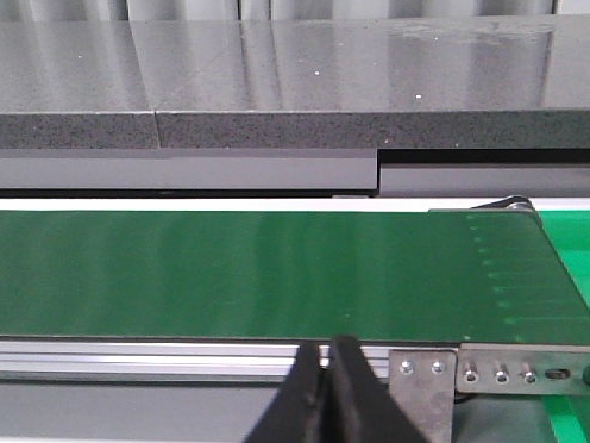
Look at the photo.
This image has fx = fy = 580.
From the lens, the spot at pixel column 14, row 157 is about 63.2cm away.
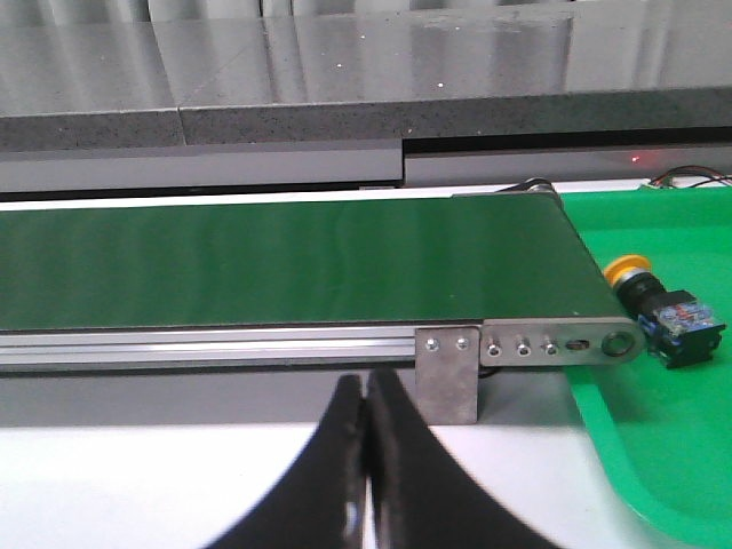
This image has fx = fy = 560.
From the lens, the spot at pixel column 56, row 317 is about 31.1cm away.
